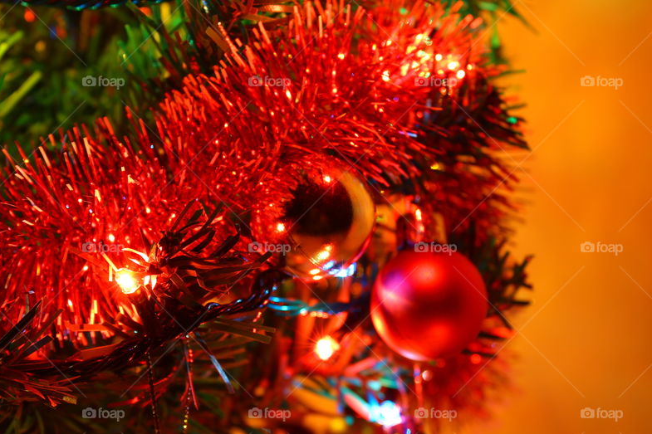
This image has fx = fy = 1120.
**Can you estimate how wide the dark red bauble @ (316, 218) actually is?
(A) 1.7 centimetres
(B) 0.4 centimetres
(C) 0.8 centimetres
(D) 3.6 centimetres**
D

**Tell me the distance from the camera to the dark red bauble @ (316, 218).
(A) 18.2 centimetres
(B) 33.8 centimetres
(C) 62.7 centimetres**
B

